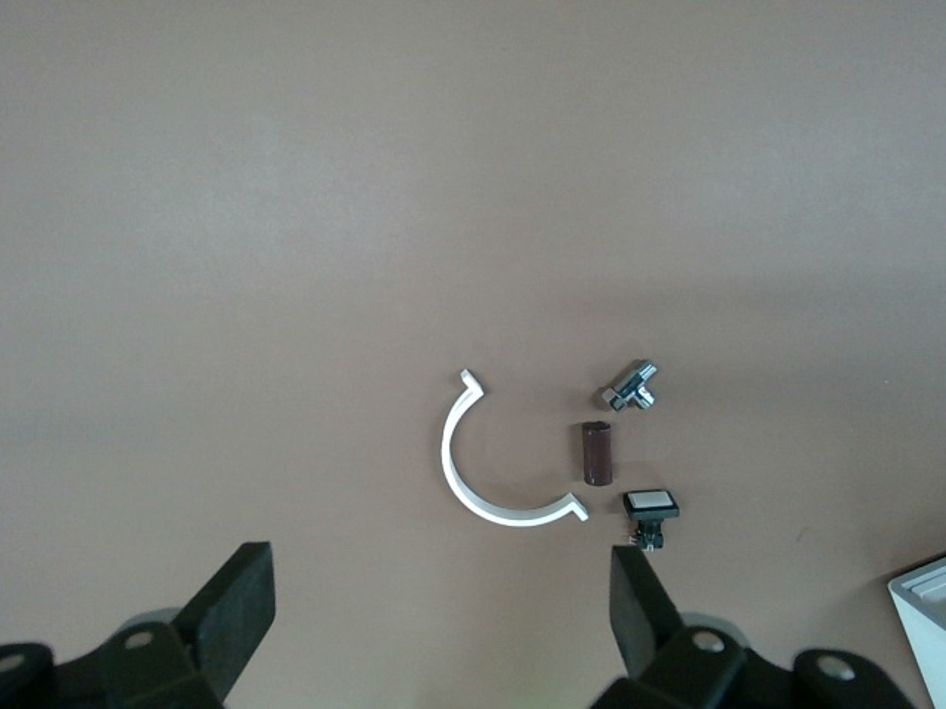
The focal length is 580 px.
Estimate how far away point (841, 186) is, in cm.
55.2
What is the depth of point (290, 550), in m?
0.63
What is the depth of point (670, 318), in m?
0.58
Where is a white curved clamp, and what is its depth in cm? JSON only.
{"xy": [513, 517], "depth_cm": 60.2}
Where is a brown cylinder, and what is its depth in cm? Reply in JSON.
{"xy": [596, 432], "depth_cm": 57.6}
